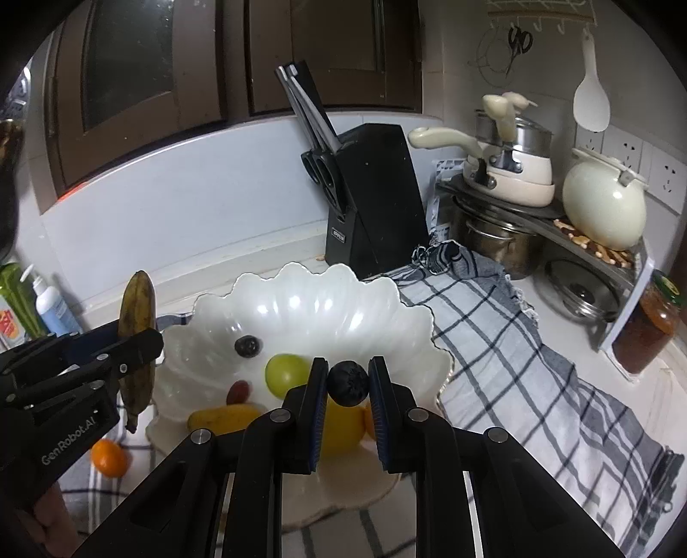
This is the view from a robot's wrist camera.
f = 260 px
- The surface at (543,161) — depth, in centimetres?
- 30 centimetres
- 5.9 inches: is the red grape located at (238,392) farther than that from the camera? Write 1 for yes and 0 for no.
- 1
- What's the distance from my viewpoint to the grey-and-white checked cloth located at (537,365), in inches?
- 10 inches
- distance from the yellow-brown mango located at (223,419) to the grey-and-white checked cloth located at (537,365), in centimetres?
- 34 centimetres
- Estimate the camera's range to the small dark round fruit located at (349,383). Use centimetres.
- 11 centimetres
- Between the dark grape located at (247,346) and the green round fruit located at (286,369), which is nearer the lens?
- The green round fruit
